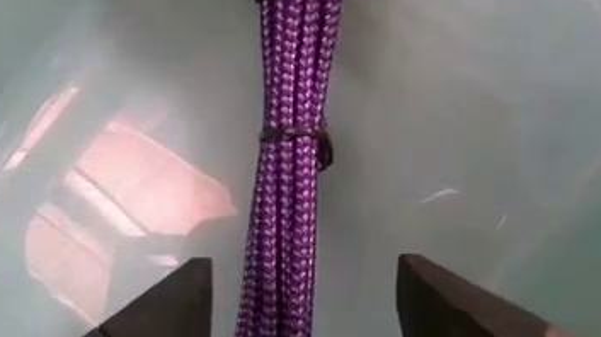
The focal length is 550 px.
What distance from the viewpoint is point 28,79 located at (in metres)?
0.13

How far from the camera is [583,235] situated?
0.14 metres

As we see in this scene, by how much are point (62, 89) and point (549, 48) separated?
118 millimetres

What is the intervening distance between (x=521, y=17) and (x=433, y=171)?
0.04 m

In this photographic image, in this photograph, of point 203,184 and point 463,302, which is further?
point 203,184

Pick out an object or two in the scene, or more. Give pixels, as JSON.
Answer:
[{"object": "purple cable", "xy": [288, 167]}]

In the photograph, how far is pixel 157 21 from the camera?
131 millimetres

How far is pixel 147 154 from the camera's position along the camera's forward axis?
132mm

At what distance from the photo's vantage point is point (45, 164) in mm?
131

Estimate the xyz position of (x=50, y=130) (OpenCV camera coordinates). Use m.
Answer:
(-0.062, -0.009, 0.132)

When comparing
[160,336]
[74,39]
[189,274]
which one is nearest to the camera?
[160,336]

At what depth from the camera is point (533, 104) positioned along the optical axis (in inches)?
5.36

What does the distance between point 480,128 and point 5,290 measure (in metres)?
0.12

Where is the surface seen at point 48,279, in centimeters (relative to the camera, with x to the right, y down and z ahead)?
(-6.2, 2.7, 13.0)

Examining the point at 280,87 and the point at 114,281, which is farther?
the point at 114,281

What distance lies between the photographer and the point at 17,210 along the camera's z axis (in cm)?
13.0

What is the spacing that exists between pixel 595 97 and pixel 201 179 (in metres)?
0.10

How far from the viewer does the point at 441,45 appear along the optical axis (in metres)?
0.14
